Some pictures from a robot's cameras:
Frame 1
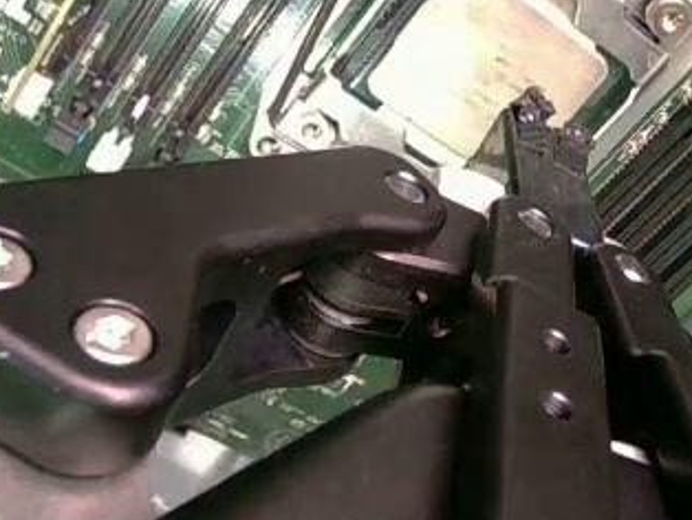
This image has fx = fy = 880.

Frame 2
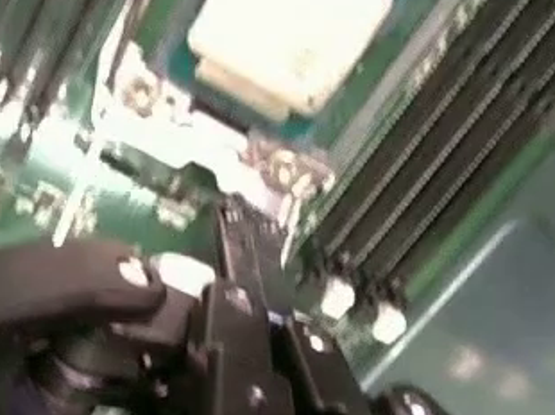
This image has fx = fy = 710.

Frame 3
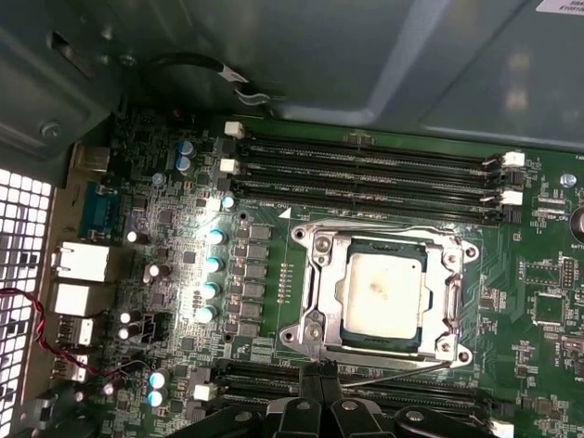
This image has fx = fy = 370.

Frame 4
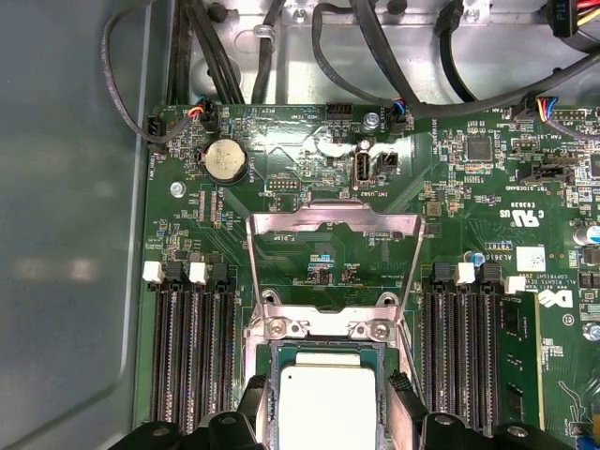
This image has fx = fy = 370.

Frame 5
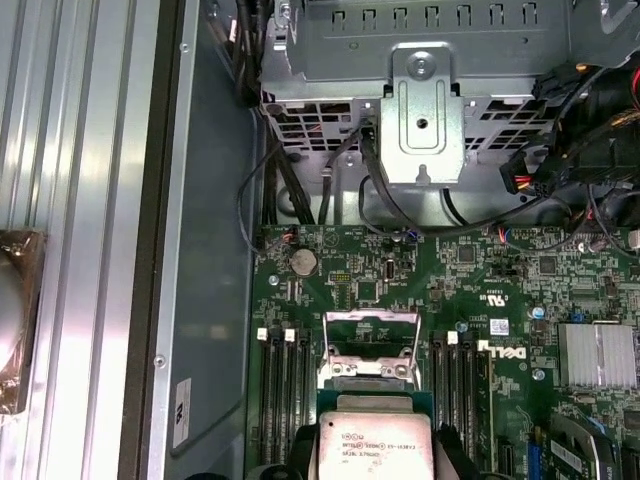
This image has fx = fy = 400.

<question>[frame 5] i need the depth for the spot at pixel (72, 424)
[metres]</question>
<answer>0.326 m</answer>
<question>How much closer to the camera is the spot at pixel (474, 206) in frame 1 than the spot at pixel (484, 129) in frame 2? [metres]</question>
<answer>0.088 m</answer>
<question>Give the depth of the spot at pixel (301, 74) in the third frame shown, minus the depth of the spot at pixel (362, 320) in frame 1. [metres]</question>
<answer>0.053 m</answer>
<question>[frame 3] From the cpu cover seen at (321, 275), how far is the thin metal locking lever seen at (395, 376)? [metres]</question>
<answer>0.066 m</answer>
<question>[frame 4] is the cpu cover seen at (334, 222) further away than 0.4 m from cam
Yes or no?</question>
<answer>No</answer>
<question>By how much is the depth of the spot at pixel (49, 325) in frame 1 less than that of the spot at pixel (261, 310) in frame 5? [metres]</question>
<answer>0.209 m</answer>
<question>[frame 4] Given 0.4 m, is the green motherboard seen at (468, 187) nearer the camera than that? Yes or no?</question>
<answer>Yes</answer>
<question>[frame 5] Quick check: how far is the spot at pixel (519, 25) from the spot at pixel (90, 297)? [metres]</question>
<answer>0.356 m</answer>
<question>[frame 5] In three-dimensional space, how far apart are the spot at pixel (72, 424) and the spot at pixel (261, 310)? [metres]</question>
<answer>0.199 m</answer>
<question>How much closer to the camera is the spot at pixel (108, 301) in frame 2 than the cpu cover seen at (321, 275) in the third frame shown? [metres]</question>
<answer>0.091 m</answer>
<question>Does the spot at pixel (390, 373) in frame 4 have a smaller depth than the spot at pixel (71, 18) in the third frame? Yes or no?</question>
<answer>No</answer>
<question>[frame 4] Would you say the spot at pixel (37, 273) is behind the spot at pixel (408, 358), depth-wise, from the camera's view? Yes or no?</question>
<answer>No</answer>
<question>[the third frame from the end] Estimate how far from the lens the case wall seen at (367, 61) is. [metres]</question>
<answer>0.150 m</answer>
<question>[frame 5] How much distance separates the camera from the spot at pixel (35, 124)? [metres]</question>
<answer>0.341 m</answer>
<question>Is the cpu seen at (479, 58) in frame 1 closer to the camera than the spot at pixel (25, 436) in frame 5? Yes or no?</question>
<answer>Yes</answer>
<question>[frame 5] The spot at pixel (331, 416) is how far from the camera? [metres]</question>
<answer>0.154 m</answer>
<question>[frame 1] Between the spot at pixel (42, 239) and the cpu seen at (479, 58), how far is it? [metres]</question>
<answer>0.126 m</answer>
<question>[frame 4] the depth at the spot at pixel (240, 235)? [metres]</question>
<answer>0.179 m</answer>
